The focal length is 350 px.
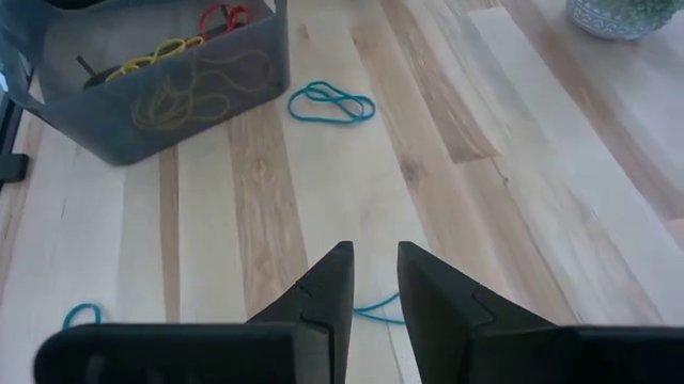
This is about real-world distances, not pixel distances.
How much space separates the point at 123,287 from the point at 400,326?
0.192 meters

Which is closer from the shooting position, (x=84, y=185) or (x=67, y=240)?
(x=67, y=240)

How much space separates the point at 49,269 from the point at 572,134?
0.425 meters

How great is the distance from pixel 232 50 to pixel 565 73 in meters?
0.307

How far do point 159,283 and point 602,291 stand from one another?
30.4 cm

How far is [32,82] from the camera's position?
339mm

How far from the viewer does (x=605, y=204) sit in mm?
265

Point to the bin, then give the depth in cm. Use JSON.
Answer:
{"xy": [150, 79], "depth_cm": 23.9}

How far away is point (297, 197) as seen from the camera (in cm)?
27.2

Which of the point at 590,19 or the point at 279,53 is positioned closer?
the point at 279,53

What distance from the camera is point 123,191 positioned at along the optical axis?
27.7 cm

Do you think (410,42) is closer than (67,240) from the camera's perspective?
No

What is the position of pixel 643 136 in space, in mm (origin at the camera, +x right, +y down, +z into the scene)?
(258, -50, 295)

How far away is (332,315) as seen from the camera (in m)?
0.062

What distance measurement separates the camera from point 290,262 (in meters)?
0.247

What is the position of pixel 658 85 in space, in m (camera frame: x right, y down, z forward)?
(0.295, -0.102, 0.322)

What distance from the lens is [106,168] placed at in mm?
288

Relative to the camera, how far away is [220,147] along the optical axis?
29.6 cm
